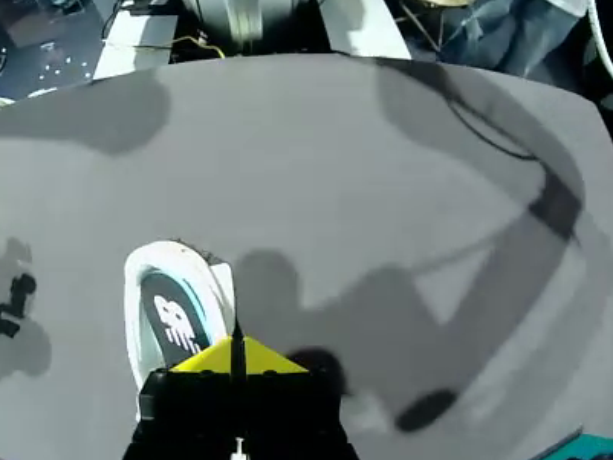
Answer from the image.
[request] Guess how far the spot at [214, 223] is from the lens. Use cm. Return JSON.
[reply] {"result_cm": 34.0}
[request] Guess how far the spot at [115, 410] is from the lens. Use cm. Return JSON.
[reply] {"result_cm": 27.0}
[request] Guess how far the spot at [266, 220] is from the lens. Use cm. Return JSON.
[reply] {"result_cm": 34.6}
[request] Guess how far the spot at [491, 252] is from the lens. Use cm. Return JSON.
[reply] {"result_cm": 36.1}
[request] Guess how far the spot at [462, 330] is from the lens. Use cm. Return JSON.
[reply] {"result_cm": 33.2}
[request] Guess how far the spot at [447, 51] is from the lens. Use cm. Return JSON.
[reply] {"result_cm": 125.4}
